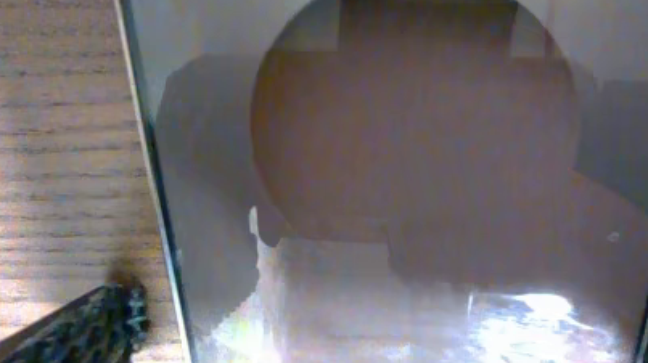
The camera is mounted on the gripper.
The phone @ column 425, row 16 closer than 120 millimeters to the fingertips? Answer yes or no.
Yes.
